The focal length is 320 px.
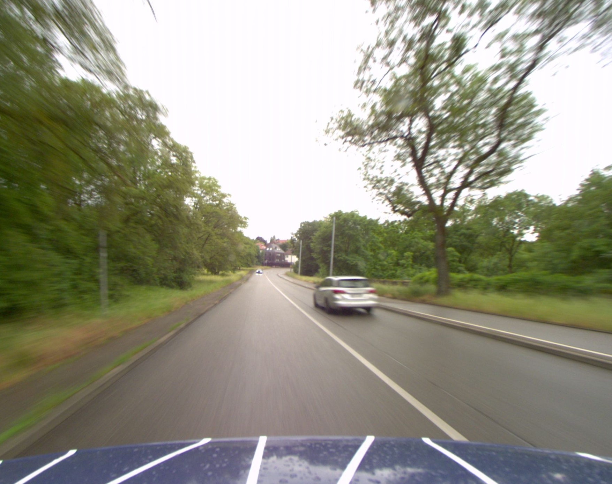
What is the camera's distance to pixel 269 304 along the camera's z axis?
55.3ft

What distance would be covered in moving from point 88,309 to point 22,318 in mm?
2399

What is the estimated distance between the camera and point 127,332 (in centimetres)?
725

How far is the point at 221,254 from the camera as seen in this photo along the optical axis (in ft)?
115

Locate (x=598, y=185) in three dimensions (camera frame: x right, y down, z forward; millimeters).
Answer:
(25100, -4601, 32306)

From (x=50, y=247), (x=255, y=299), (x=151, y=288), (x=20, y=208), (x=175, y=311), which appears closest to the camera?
(x=20, y=208)

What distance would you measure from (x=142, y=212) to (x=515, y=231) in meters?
53.2

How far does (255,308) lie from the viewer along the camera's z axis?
1460 centimetres

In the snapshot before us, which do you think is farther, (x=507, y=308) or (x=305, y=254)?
(x=305, y=254)

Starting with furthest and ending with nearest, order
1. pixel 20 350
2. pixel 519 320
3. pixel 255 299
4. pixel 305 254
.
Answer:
pixel 305 254 > pixel 255 299 > pixel 519 320 > pixel 20 350

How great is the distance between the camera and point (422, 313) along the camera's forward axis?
42.2 ft

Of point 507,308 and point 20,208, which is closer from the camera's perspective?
point 20,208

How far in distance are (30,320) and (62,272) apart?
2.05 meters

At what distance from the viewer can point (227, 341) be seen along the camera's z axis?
753cm

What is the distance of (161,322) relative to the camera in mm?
9017

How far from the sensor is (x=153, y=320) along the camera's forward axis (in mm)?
9288

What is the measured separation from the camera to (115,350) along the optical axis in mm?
5829

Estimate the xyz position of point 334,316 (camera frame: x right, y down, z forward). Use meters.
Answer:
(0.92, 2.65, 11.15)

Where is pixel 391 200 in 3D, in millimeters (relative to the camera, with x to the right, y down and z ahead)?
(5075, -2447, 21120)

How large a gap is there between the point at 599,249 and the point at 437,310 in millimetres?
19959

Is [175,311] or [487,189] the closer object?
[175,311]

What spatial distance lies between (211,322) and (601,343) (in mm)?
10174

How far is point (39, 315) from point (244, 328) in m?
5.55
